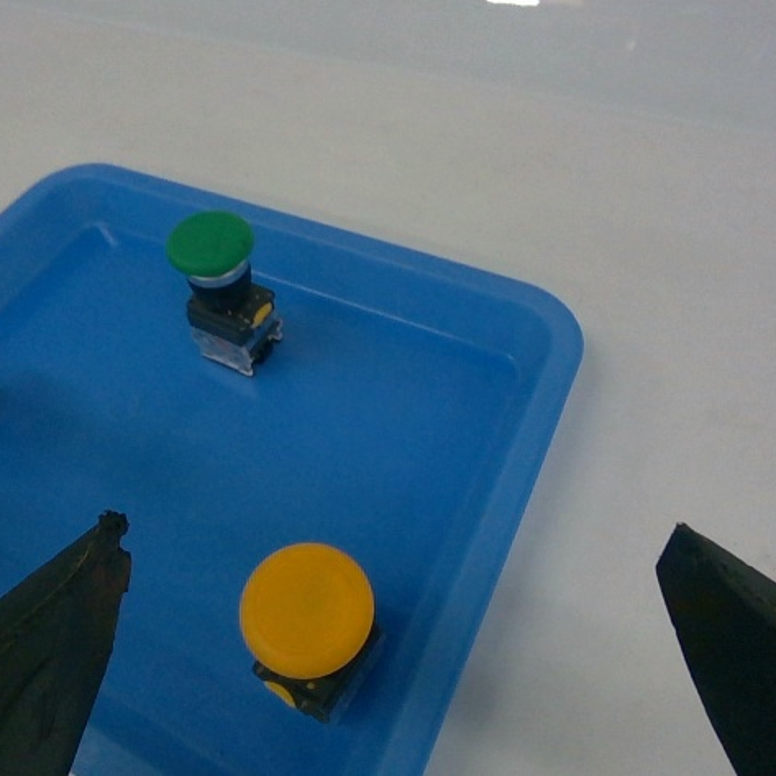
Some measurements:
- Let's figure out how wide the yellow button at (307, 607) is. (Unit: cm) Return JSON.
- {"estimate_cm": 3.8}
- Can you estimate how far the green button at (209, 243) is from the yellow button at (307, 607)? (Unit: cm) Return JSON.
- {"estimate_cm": 16.3}
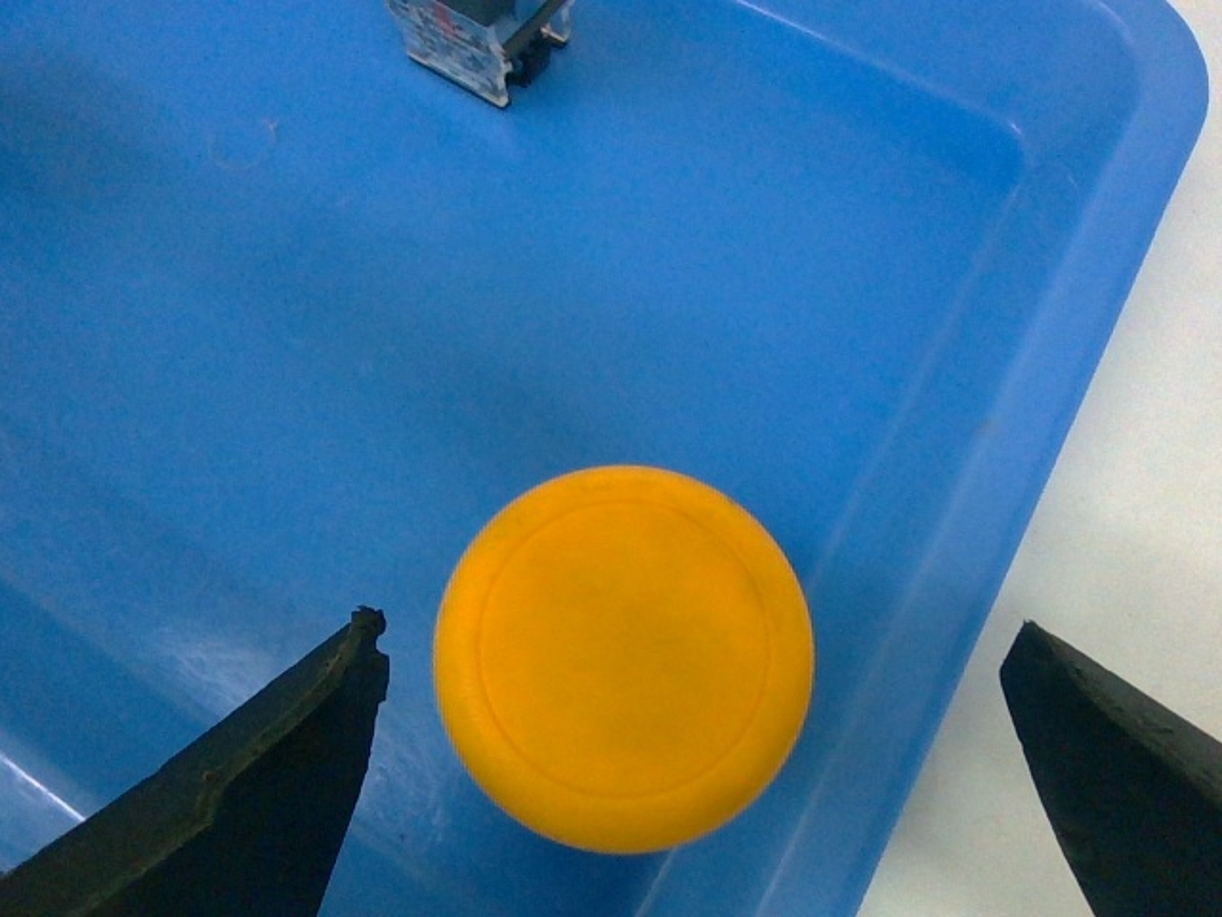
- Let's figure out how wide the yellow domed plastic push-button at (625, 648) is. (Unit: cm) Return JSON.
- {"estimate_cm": 3.9}
